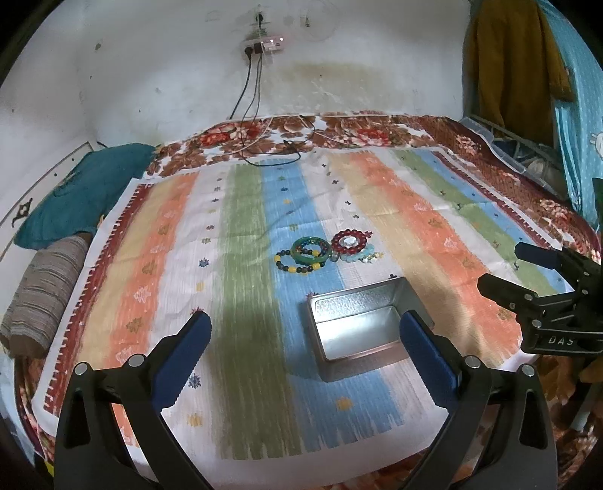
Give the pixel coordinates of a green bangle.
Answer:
(311, 249)

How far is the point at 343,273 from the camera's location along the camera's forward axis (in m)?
0.384

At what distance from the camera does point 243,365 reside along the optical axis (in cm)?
26.5

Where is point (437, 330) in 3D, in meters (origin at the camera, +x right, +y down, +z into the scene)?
(0.194, 0.120, 0.287)

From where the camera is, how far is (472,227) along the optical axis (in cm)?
46.8

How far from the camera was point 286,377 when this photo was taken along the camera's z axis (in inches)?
10.02

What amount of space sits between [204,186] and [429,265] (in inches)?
24.53

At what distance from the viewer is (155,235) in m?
0.471

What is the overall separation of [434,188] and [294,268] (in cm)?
50.3

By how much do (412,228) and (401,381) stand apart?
0.325 m

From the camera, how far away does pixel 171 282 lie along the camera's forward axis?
369 mm

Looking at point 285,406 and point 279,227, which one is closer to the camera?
point 285,406

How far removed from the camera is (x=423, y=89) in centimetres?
89.2

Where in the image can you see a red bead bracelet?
(349,241)

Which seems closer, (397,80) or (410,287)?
(410,287)

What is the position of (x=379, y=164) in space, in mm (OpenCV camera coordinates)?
(246, -281, 707)

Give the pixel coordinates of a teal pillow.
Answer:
(78,192)

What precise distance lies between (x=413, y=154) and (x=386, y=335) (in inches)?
29.65

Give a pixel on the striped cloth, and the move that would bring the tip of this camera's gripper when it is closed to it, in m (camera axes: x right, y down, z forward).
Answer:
(241, 241), offset (-0.127, -0.050, 0.318)

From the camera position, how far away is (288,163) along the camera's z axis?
703 mm

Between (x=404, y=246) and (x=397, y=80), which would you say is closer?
(x=404, y=246)

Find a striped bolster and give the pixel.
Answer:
[41, 290]
